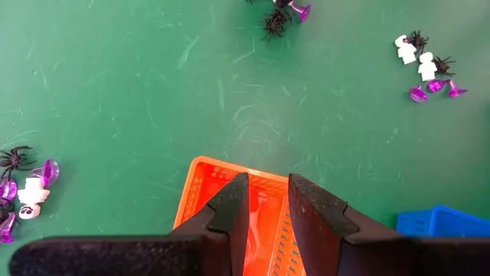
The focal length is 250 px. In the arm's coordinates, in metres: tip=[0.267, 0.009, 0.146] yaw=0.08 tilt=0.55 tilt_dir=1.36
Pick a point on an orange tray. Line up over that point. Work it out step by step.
Orange tray: at (272, 259)
Spot straight below the gripper: (232, 183)
Offset right in the picture ~ 0.040 m
Offset up in the picture ~ -0.075 m
Picture right, in the arm's axes = (cos(yaw), sin(yaw)) = (cos(0.08), sin(0.08)) = (0.997, 0.080)
Picture up, in the arm's axes = (-sin(yaw), cos(yaw)) = (-0.080, 0.997)
Move = offset right * picture right + offset up * picture up = 0.040 * (0.997, 0.080) + (-0.075) * (-0.080, 0.997) = (0.046, -0.072) m
Target = tip + move = (0.267, 0.009) + (0.046, -0.072) = (0.313, -0.063) m
Distance to move = sqrt(0.046**2 + (-0.072)**2) = 0.085 m
Lined up already (within 0.02 m)? 0.085 >= 0.02, so no
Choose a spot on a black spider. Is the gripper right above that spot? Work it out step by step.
Black spider: at (14, 159)
Spot straight below the gripper: (232, 183)
Offset right in the picture ~ -0.200 m
Offset up in the picture ~ 0.023 m
Picture right, in the arm's axes = (cos(yaw), sin(yaw)) = (cos(0.08), sin(0.08)) = (0.997, 0.080)
Picture up, in the arm's axes = (-sin(yaw), cos(yaw)) = (-0.080, 0.997)
Move = offset right * picture right + offset up * picture up = -0.200 * (0.997, 0.080) + 0.023 * (-0.080, 0.997) = (-0.201, 0.007) m
Target = tip + move = (0.267, 0.009) + (-0.201, 0.007) = (0.066, 0.016) m
Distance to move = sqrt((-0.201)**2 + 0.007**2) = 0.201 m
Lined up (within 0.02 m)? 0.201 >= 0.02, so no
